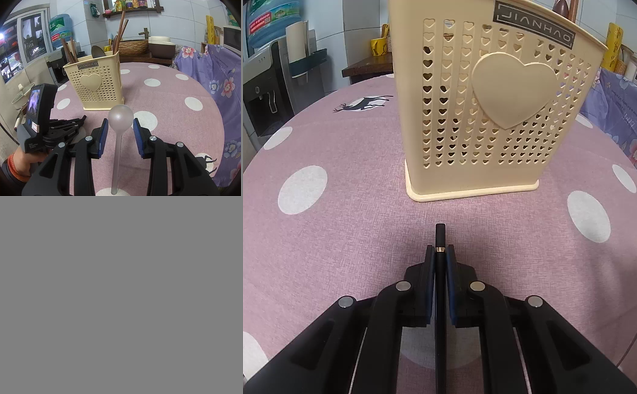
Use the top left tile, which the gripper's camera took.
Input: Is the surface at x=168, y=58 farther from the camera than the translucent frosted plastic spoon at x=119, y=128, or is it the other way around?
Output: the surface at x=168, y=58
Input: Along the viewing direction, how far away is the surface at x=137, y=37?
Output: approx. 0.989 m
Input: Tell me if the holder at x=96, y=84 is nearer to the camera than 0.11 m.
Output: no
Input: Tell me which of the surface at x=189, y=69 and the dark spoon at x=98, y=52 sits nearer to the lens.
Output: the dark spoon at x=98, y=52
